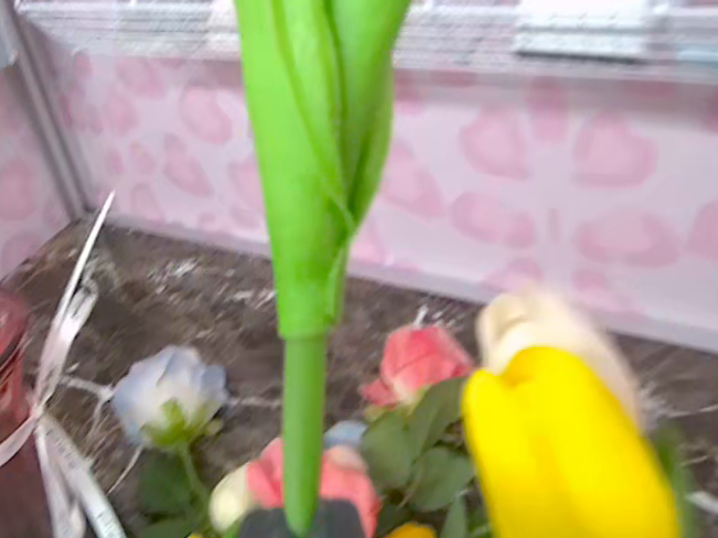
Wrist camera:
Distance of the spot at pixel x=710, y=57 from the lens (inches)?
14 inches
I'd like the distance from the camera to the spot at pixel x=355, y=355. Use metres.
0.65 metres
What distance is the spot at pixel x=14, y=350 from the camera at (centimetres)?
37 centimetres
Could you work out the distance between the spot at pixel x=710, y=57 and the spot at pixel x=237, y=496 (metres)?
0.37 metres
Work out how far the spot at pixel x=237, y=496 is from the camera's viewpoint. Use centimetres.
51 centimetres
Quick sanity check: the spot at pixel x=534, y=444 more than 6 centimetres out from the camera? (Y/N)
Y
